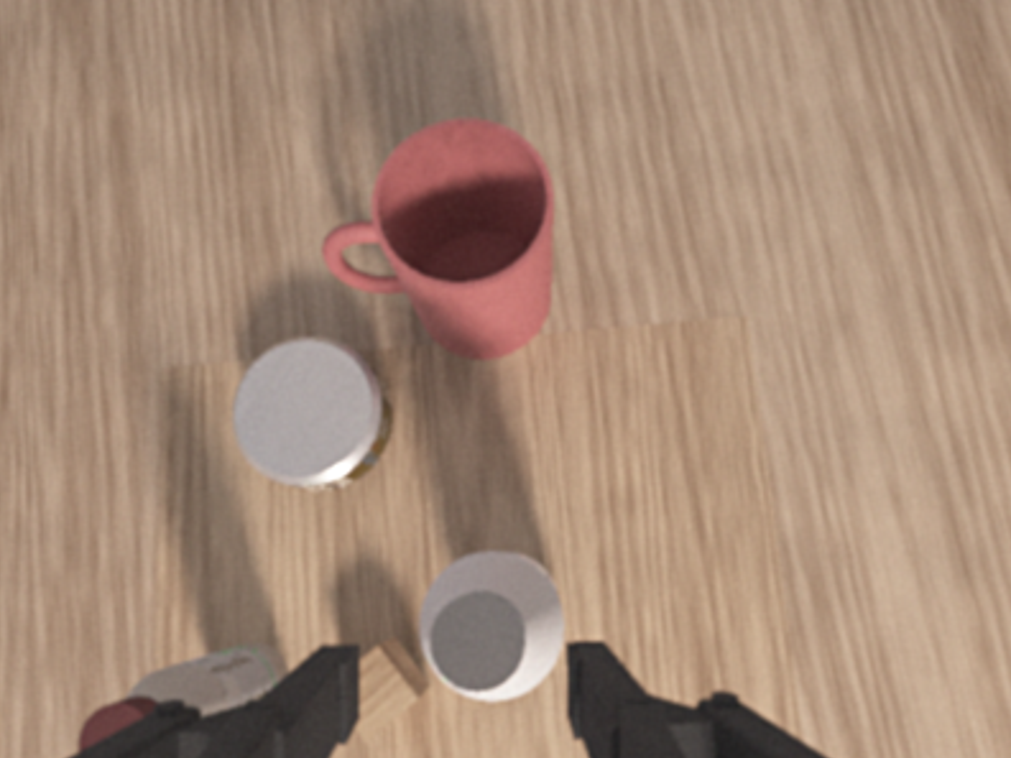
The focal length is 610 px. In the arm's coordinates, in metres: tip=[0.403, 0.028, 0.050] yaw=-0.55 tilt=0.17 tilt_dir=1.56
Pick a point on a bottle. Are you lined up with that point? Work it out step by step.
Bottle: at (491, 626)
Spot straight below the gripper: (480, 653)
Offset right in the image ≈ 0.003 m
Offset up in the image ≈ 0.008 m
Image right, in the arm's axes = (cos(yaw), sin(yaw)) = (cos(-0.55), sin(-0.55)) = (0.853, -0.523)
Image up, in the arm's axes = (-sin(yaw), cos(yaw)) = (0.523, 0.853)
Move = offset right × image right + offset up × image up = 0.003 × (0.853, -0.523) + 0.008 × (0.523, 0.853) = (0.007, 0.005) m
New position = tip + move = (0.403, 0.028) + (0.007, 0.005) = (0.410, 0.033) m
Length of the move = √(0.007² + 0.005²) = 0.009 m
Lined up (within 0.02 m)? 0.009 < 0.02, so yes
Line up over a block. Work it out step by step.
Block: at (386, 687)
Spot straight below the gripper: (480, 653)
Offset right in the image ≈ -0.062 m
Offset up in the image ≈ -0.035 m
Image right, in the arm's axes = (cos(yaw), sin(yaw)) = (cos(-0.55), sin(-0.55)) = (0.853, -0.523)
Image up, in the arm's axes = (-sin(yaw), cos(yaw)) = (0.523, 0.853)
Move = offset right × image right + offset up × image up = -0.062 × (0.853, -0.523) + (-0.035) × (0.523, 0.853) = (-0.071, 0.003) m
New position = tip + move = (0.403, 0.028) + (-0.071, 0.003) = (0.332, 0.031) m
Length of the move = √((-0.071)² + 0.003²) = 0.071 m
Lined up before the move (within 0.02 m)? 0.071 ≥ 0.02, so no
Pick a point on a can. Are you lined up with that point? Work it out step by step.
Can: at (312, 414)
Spot straight below the gripper: (480, 653)
Offset right in the image ≈ -0.104 m
Offset up in the image ≈ 0.109 m
Image right, in the arm's axes = (cos(yaw), sin(yaw)) = (cos(-0.55), sin(-0.55)) = (0.853, -0.523)
Image up, in the arm's axes = (-sin(yaw), cos(yaw)) = (0.523, 0.853)
Move = offset right × image right + offset up × image up = -0.104 × (0.853, -0.523) + 0.109 × (0.523, 0.853) = (-0.032, 0.147) m
New position = tip + move = (0.403, 0.028) + (-0.032, 0.147) = (0.371, 0.175) m
Length of the move = √((-0.032)² + 0.147²) = 0.150 m
Lined up (within 0.02 m)? 0.150 ≥ 0.02, so no
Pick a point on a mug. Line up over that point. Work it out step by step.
Mug: at (460, 233)
Spot straight below the gripper: (480, 653)
Offset right in the image ≈ -0.026 m
Offset up in the image ≈ 0.226 m
Image right, in the arm's axes = (cos(yaw), sin(yaw)) = (cos(-0.55), sin(-0.55)) = (0.853, -0.523)
Image up, in the arm's axes = (-sin(yaw), cos(yaw)) = (0.523, 0.853)
Move = offset right × image right + offset up × image up = -0.026 × (0.853, -0.523) + 0.226 × (0.523, 0.853) = (0.096, 0.206) m
New position = tip + move = (0.403, 0.028) + (0.096, 0.206) = (0.499, 0.234) m
Length of the move = √(0.096² + 0.206²) = 0.227 m
Lined up before the move (within 0.02 m)? 0.227 ≥ 0.02, so no
